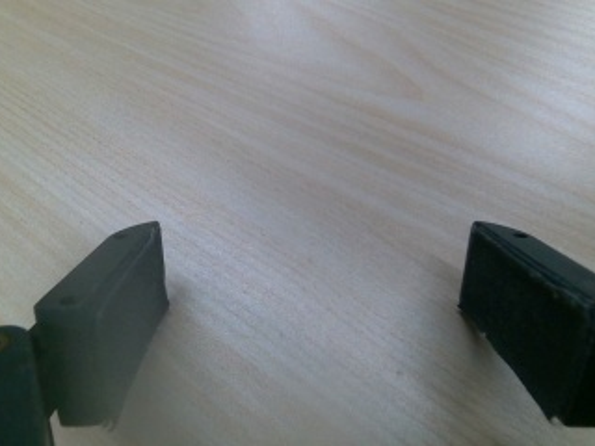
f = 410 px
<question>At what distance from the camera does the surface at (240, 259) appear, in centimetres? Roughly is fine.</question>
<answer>Somewhere near 14 cm.</answer>
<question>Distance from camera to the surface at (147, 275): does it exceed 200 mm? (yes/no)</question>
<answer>no</answer>
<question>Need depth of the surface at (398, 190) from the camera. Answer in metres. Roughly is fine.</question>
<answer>Its depth is about 0.16 m.</answer>
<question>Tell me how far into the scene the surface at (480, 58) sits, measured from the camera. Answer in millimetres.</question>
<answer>194 mm.</answer>
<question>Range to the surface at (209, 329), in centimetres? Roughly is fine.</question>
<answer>Maybe 13 cm.</answer>
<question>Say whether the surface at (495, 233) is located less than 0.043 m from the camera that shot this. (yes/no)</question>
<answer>no</answer>
